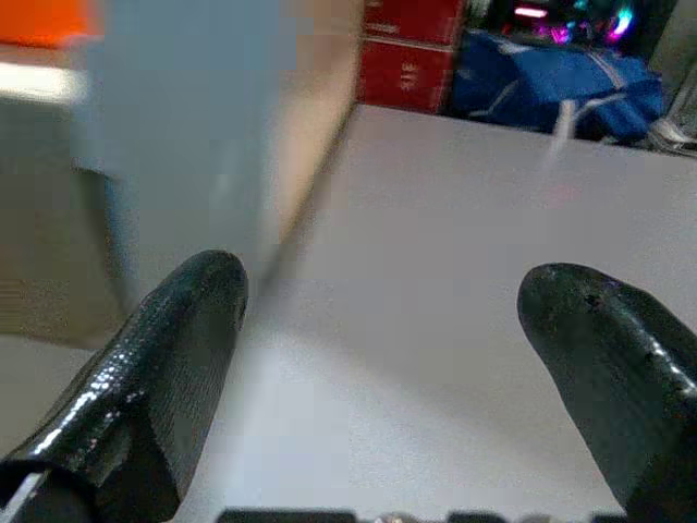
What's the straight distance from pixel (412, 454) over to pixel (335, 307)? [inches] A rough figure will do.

It's about 4 in.

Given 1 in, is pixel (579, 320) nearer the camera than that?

no

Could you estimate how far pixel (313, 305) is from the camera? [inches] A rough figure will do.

Somewhere near 11 in.

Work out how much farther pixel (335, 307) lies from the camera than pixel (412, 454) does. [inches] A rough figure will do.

Pixel (335, 307) is farther by 3 in.

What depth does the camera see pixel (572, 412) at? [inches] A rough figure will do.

Looks like 3 in.

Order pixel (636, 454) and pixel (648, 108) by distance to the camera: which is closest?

Closer: pixel (636, 454)

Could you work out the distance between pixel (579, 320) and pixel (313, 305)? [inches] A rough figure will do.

~8 in

